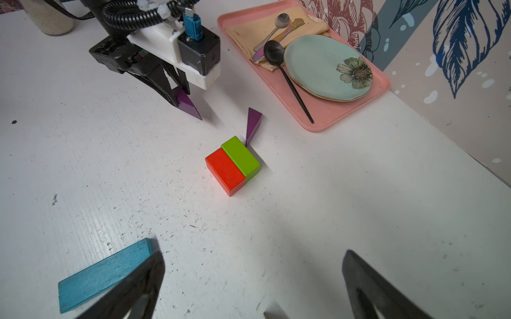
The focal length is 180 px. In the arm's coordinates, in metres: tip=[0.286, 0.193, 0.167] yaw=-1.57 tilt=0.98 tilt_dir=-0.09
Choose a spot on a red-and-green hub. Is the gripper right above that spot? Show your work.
Red-and-green hub: pixel (232, 165)
Spot straight below the gripper: (237, 263)
Gap right in the image ≈ -0.017 m
Gap up in the image ≈ 0.115 m
Image right, in the arm's axes = (cos(yaw), sin(yaw)) = (cos(-1.57), sin(-1.57)) = (0.001, -1.000)
Image up, in the arm's axes = (-sin(yaw), cos(yaw)) = (1.000, 0.001)
Move = gap right · image right + gap up · image up = -0.017 · (0.001, -1.000) + 0.115 · (1.000, 0.001) = (0.115, 0.017) m
New position = tip + move = (0.286, 0.193) + (0.115, 0.017) = (0.401, 0.210) m
Distance to move = √(0.115² + 0.017²) = 0.116 m
Lined up (within 0.02 m)? 0.116 ≥ 0.02, so no
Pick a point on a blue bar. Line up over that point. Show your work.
Blue bar: pixel (101, 273)
Spot straight below the gripper: (237, 263)
Gap right in the image ≈ -0.152 m
Gap up in the image ≈ -0.012 m
Image right, in the arm's axes = (cos(yaw), sin(yaw)) = (cos(-1.57), sin(-1.57)) = (0.001, -1.000)
Image up, in the arm's axes = (-sin(yaw), cos(yaw)) = (1.000, 0.001)
Move = gap right · image right + gap up · image up = -0.152 · (0.001, -1.000) + (-0.012) · (1.000, 0.001) = (-0.012, 0.152) m
New position = tip + move = (0.286, 0.193) + (-0.012, 0.152) = (0.274, 0.345) m
Distance to move = √((-0.012)² + 0.152²) = 0.152 m
Lined up before the move (within 0.02 m)? 0.152 ≥ 0.02, so no
